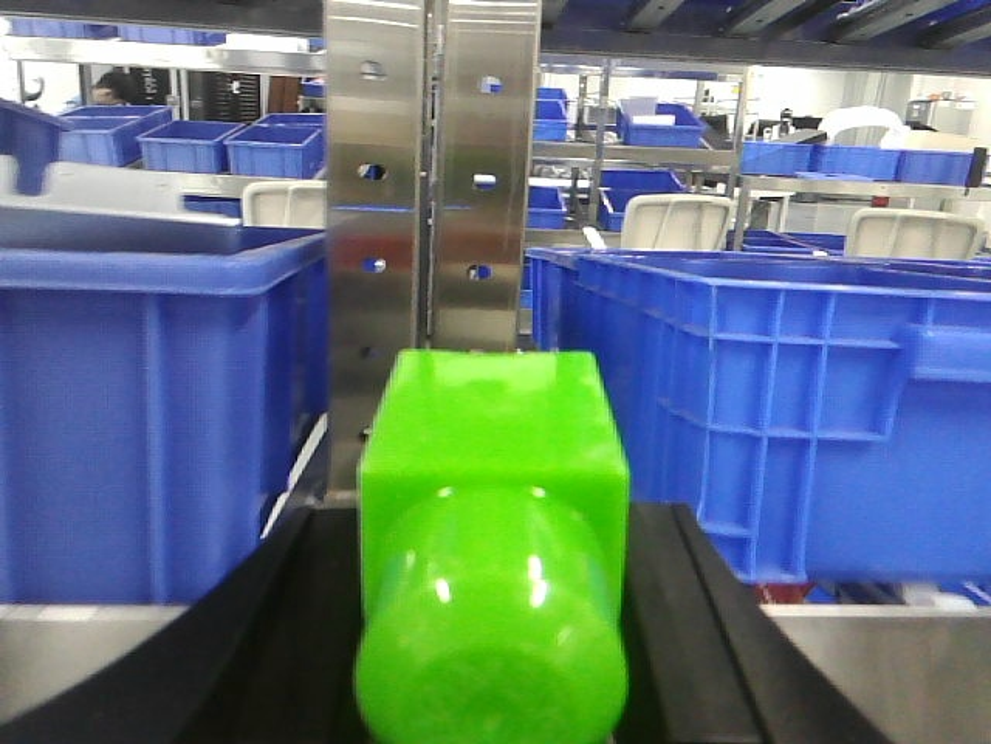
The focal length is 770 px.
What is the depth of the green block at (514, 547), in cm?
8.8
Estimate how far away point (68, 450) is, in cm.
30.9
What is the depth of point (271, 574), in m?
0.091
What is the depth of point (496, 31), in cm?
43.5
